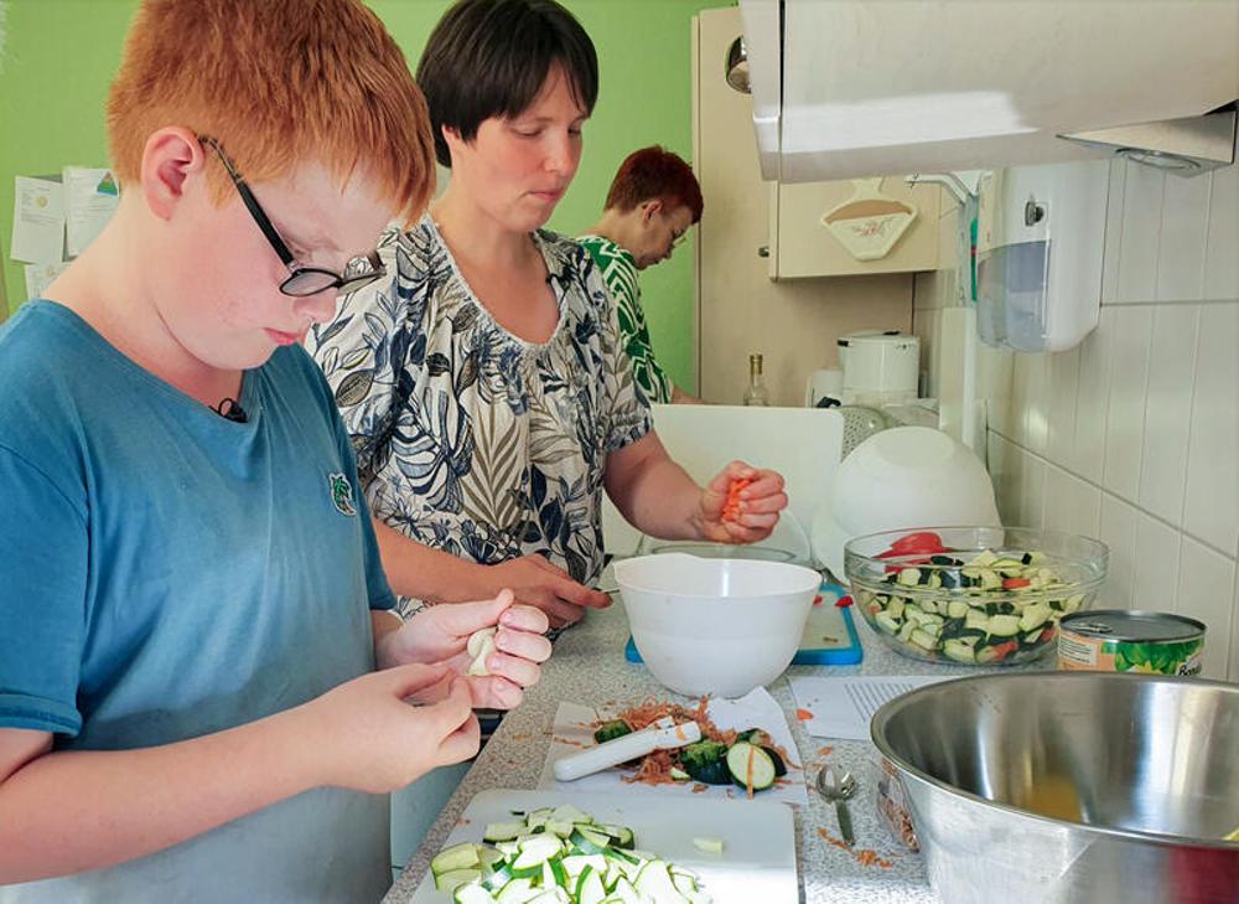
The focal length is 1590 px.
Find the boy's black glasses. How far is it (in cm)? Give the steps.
Location: (300, 272)
Edges: (198, 138), (354, 289)
Span in the image = √((354 - 198)² + (289 - 138)²) = 217 px
Real span ≈ 16.5 cm
Depth = focal length × real span / span in the image = 1590 × 16.5 / 217 = 120.9 cm
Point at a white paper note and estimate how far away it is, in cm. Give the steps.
Location: (721, 717)
Edges: (548, 757), (796, 749)
Span in the image = √((796 - 548)² + (757 - 749)²) = 248 px
Real span ≈ 23.0 cm
Depth = focal length × real span / span in the image = 1590 × 23.0 / 248 = 147.5 cm
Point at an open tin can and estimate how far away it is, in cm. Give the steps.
Location: (1131, 642)
Edges: (1058, 639), (1203, 645)
Span in the image = √((1203 - 1058)² + (645 - 639)²) = 145 px
Real span ≈ 12.1 cm
Depth = focal length × real span / span in the image = 1590 × 12.1 / 145 = 132.7 cm
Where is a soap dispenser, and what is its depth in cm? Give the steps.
Location: (1041, 254)
Edges: (1024, 351), (1056, 165)
Span in the image = √((1056 - 1024)² + (351 - 165)²) = 189 px
Real span ≈ 20.5 cm
Depth = focal length × real span / span in the image = 1590 × 20.5 / 189 = 172.5 cm
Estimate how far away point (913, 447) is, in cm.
190.3
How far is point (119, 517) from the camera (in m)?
1.157
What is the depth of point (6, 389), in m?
1.112
